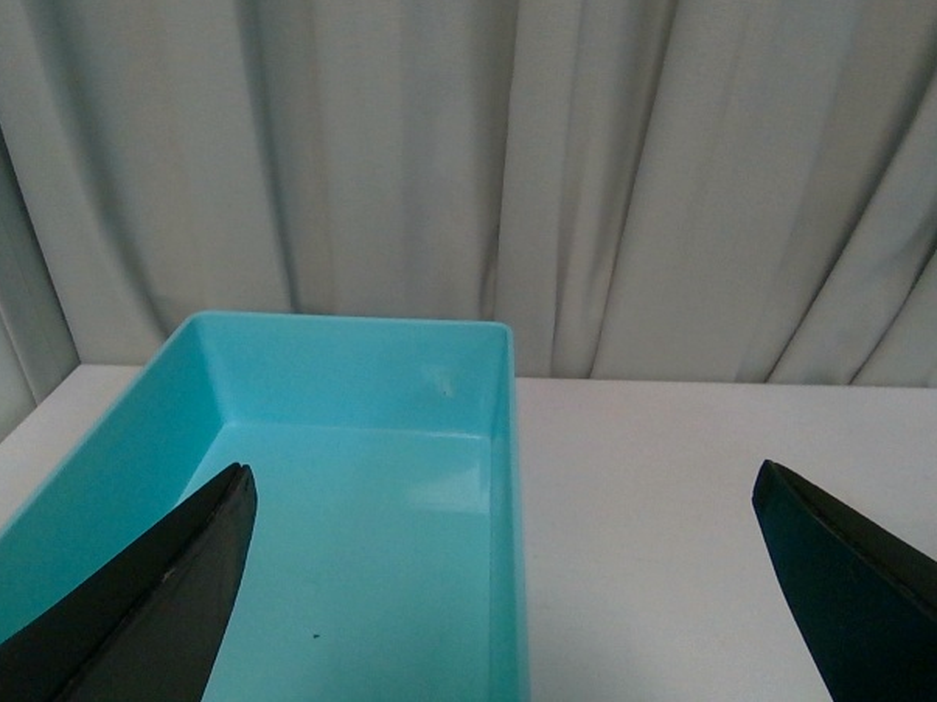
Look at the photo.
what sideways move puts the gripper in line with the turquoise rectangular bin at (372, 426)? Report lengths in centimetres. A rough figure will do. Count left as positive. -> 6
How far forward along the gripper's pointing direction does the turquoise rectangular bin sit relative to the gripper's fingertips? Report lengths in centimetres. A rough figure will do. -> 32
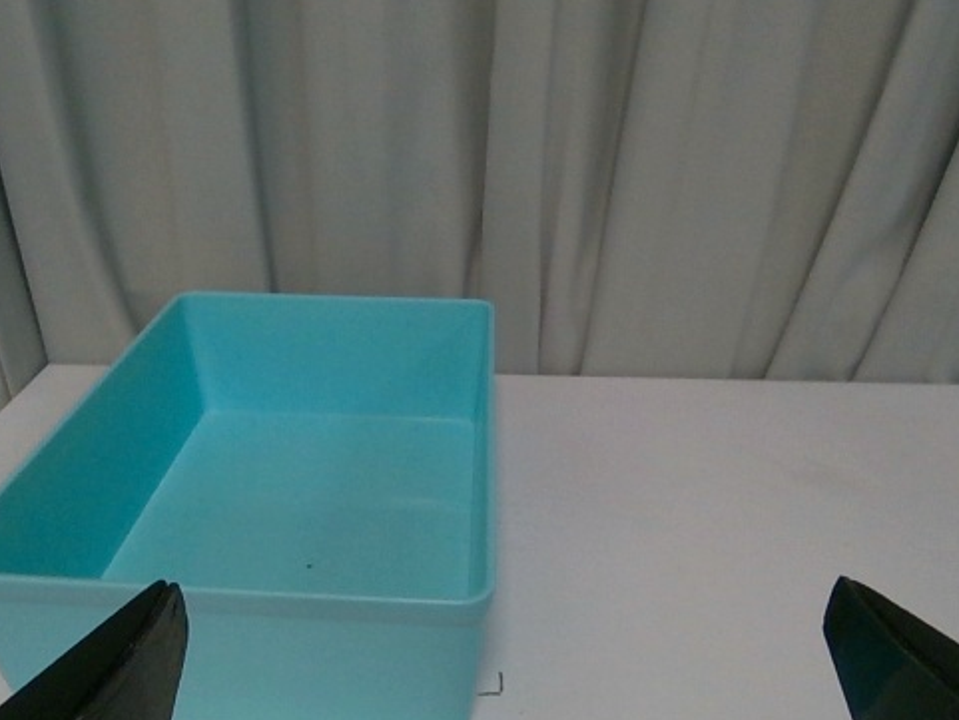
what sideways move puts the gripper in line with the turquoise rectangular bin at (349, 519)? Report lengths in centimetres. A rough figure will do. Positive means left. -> 6
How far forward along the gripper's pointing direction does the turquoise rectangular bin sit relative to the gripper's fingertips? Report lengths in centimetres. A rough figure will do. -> 34
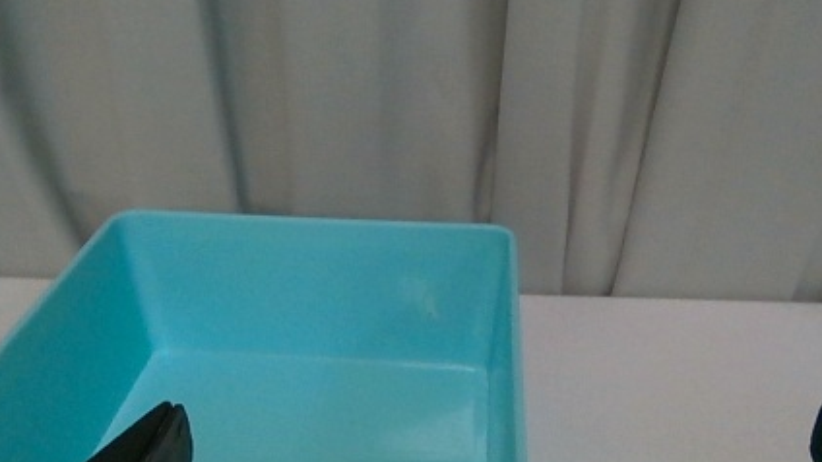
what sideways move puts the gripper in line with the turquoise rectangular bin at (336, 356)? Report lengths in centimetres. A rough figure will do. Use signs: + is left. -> 6
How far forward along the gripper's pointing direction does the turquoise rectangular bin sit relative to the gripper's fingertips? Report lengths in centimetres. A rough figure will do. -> 32
